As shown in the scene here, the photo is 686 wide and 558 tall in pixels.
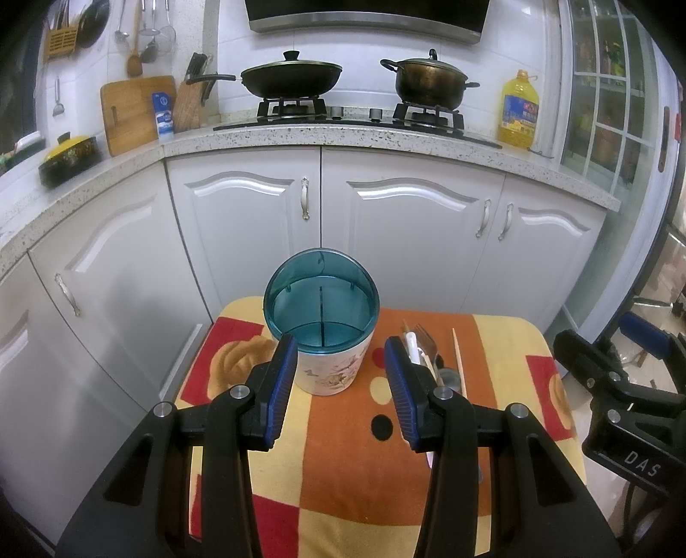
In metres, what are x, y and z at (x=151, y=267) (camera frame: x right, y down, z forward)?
(-0.520, -0.037, 0.602)

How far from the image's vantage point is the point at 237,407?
0.071 m

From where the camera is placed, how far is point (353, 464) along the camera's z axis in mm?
243

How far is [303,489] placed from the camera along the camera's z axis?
0.216 metres

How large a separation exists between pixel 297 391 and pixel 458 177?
1.804ft

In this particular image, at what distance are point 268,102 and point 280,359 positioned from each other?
910mm

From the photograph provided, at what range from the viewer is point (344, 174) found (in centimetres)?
57.3

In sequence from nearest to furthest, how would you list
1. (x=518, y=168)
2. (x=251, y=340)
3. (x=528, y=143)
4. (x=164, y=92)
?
(x=251, y=340)
(x=518, y=168)
(x=164, y=92)
(x=528, y=143)

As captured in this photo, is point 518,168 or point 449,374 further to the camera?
point 518,168

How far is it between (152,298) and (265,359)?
501mm

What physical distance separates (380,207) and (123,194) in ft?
2.090

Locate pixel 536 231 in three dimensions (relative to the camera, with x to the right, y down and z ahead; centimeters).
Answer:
(55.3, -13.6, 58.1)

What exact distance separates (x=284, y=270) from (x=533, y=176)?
0.606 metres

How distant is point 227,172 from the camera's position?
1.938 feet

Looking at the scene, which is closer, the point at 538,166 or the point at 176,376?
the point at 538,166

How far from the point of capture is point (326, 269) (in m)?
0.316

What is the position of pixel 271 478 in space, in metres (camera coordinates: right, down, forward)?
(-0.074, 0.217, 0.223)

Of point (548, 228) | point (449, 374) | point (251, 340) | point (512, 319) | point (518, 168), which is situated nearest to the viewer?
point (449, 374)

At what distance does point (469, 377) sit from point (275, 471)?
0.941ft

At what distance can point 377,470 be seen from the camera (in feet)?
0.776

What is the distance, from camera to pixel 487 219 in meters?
0.579

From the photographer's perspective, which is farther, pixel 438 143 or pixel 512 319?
pixel 438 143

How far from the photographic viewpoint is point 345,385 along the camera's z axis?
12.28 inches
